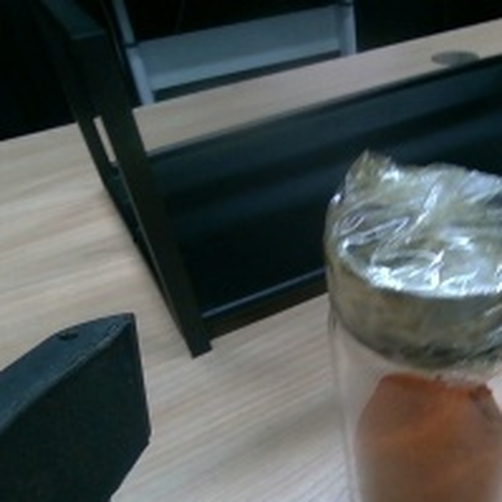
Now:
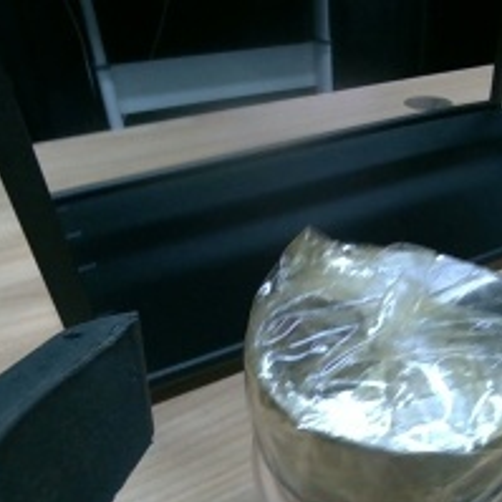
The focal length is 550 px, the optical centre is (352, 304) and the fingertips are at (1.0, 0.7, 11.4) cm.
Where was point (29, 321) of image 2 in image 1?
[110, 272]
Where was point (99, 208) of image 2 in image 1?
[163, 170]
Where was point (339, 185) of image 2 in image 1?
[373, 140]
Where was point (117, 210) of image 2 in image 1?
[175, 173]
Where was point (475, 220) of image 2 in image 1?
out of view
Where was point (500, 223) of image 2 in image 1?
out of view
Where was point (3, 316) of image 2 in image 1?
[88, 268]
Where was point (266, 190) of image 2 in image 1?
[307, 147]
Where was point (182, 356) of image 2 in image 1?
[249, 292]
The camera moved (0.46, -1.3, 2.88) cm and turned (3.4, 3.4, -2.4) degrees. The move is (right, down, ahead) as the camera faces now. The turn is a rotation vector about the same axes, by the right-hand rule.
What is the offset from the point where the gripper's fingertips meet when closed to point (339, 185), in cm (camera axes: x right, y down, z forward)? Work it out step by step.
In image 1: (373, 140)
Lens distortion: small
With the camera's turn undone = (373, 140) rotated by (-3.4, -3.4, 2.4) degrees = (346, 175)
Parallax in y = 175 - 185 = -10 px
Pixels from centre = 175 - 304 = -129 px
Depth = (focal length · move down - pixels from centre · move ahead) / parallax = (550 · (-1.3) - (-129) · 2.88) / (-10) = (-715 - (-371.52)) / (-10) = -343.48 / (-10) = 34.3 cm
Right of the camera = (x - centre x) · depth / focal length = (339 - 352) · 34.3 / 550 = -0.8 cm
Down from the camera = (y - centre y) · depth / focal length = (185 - 304) · 34.3 / 550 = -7.4 cm
Offset = (right, down, depth) - fingertips = (-0.8, -7.4, 34.3) - (1.0, 0.7, 11.4) = (-1.8, -8.1, 22.9) cm
Between the fingers? no
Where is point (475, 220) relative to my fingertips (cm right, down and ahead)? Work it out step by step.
In image 1: out of view, so can't triangulate
Depth ≈ 30.7 cm
Right of the camera = (x - centre x) · depth / focal length = (475 - 352) · 30.7 / 550 = 6.9 cm
Down from the camera = (y - centre y) · depth / focal length = (220 - 304) · 30.7 / 550 = -4.7 cm
Offset = (right, down, depth) - fingertips = (6.9, -4.7, 30.7) - (1.0, 0.7, 11.4) = (5.9, -5.4, 19.3) cm
Between the fingers? no
